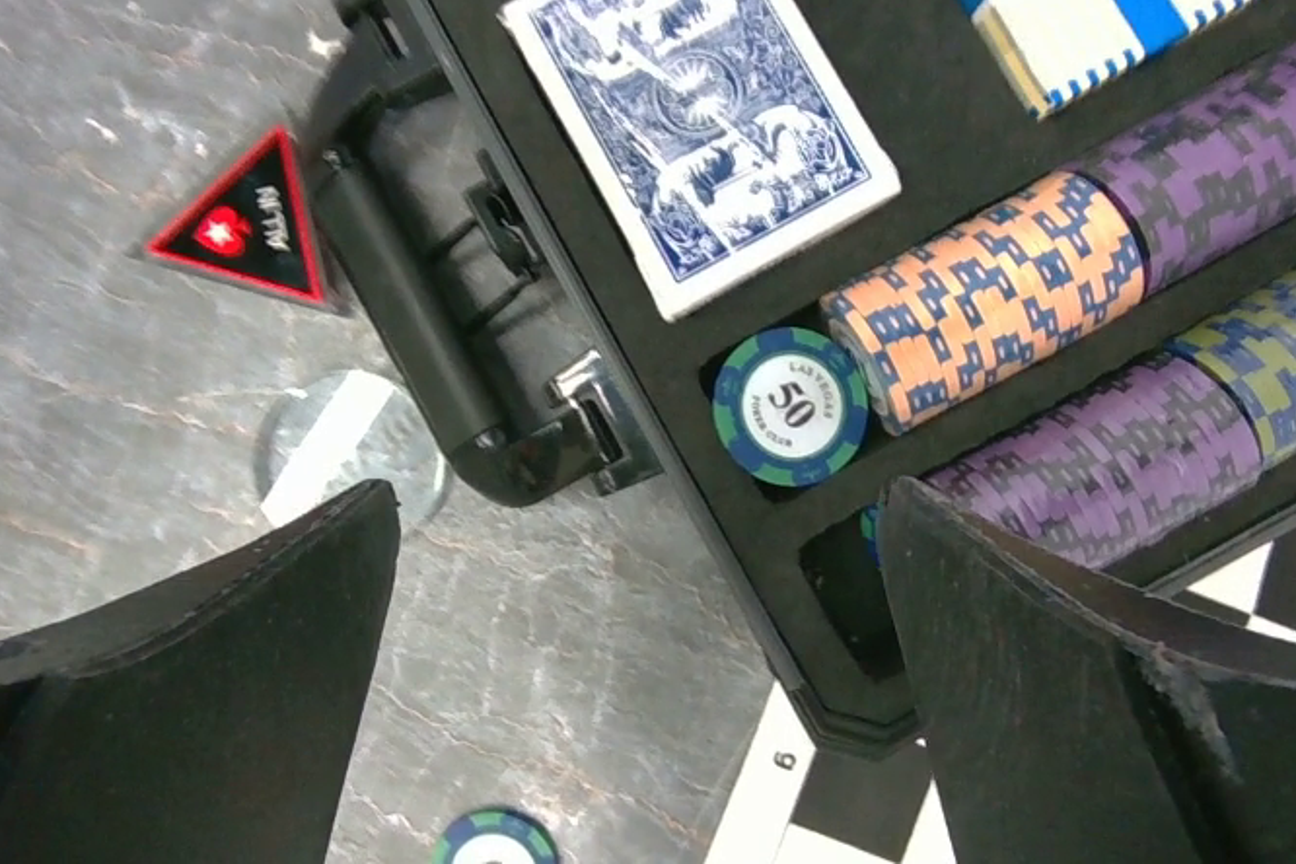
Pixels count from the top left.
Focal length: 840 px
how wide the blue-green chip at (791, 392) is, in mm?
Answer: roughly 40 mm
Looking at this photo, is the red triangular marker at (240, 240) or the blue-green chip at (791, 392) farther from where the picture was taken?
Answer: the red triangular marker
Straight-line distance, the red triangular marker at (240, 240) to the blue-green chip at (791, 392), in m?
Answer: roughly 0.18 m
